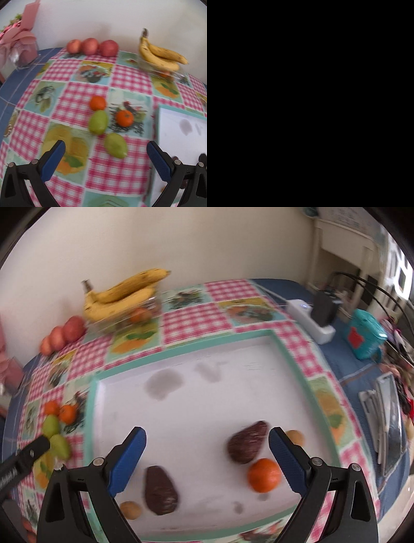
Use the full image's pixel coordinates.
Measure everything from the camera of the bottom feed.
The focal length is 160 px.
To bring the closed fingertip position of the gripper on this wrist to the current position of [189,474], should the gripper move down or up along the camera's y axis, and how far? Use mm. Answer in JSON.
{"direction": "down", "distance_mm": 64}

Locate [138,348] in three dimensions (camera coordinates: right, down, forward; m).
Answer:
(-0.121, -0.064, 0.262)

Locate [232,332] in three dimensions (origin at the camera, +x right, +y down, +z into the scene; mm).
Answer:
(44, -89, 256)

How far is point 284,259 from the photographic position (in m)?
0.346

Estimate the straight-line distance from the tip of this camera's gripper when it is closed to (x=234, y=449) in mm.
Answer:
39

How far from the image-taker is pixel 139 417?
196 millimetres

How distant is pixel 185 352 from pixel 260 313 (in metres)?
0.176

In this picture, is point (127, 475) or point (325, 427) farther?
point (325, 427)

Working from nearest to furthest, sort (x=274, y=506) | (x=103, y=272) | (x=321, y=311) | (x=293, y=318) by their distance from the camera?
1. (x=274, y=506)
2. (x=321, y=311)
3. (x=293, y=318)
4. (x=103, y=272)

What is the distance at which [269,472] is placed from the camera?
0.123 m

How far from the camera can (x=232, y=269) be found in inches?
14.75

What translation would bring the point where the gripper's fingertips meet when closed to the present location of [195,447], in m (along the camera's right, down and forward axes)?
(-0.014, 0.036, 0.042)

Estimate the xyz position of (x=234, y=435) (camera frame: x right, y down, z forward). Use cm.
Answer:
(2.9, 5.2, 15.3)

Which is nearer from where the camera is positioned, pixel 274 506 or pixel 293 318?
pixel 274 506

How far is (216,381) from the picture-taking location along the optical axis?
0.213 m

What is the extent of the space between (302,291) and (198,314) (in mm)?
352

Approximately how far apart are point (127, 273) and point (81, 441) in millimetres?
421

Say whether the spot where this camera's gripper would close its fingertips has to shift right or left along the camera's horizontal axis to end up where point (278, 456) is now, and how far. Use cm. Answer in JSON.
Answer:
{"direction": "right", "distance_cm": 4.6}

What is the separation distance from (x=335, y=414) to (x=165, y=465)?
239 mm

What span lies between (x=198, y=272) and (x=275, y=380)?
1.224 ft

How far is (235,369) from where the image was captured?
8.70 inches

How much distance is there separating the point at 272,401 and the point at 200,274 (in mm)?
399

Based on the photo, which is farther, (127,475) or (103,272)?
(103,272)

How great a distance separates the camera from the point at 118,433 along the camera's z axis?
0.187 metres

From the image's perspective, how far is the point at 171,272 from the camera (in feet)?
1.158

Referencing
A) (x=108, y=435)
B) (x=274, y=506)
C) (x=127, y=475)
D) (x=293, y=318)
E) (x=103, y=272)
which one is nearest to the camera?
(x=127, y=475)

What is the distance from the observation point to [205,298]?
1.132ft
